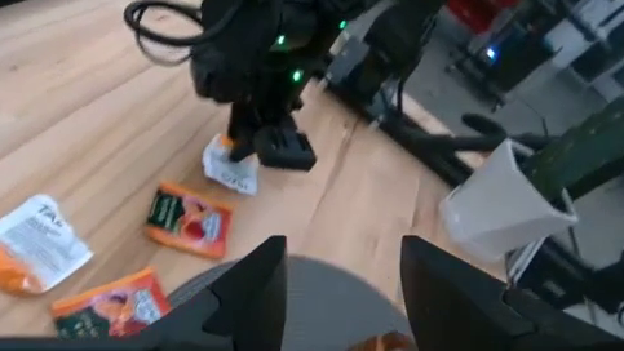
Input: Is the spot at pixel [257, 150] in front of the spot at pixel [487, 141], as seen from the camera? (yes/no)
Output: yes
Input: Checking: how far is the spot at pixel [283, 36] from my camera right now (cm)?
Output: I'd say 30.7cm.
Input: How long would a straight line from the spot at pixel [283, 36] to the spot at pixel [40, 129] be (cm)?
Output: roughly 23.2cm
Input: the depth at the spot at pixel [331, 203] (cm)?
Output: The spot at pixel [331, 203] sits about 52.3cm away.
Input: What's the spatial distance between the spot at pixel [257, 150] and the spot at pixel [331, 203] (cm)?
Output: Straight line: 17.5cm.
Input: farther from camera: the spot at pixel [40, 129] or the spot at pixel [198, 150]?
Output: That would be the spot at pixel [198, 150].
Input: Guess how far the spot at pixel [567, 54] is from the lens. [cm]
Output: Roughly 382.6cm from the viewpoint.
